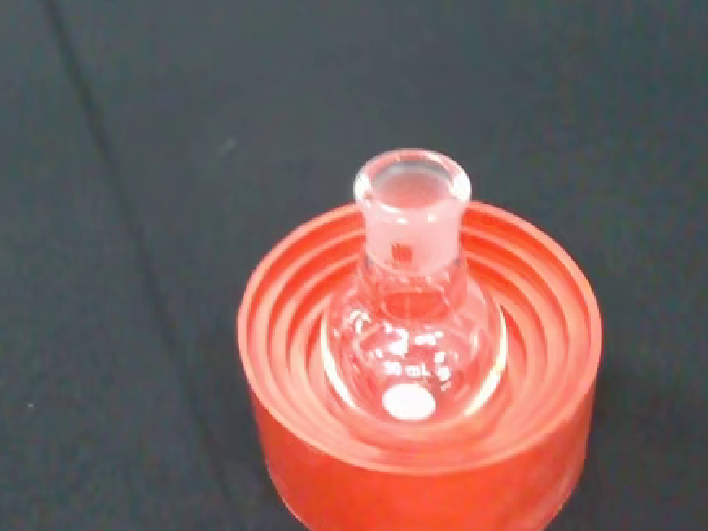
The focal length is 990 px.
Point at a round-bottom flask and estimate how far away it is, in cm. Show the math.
Position in the image: (412, 333)
Edge pixels: (414, 150), (414, 422)
Span in the image = 422 - 150 = 272 px
Physical span ≈ 6.8 cm
Distance = focal length × physical span / span in the image = 990 × 6.8 / 272 = 24.8 cm
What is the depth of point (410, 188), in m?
0.234
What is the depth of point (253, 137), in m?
0.398
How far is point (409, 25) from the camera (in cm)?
43.4
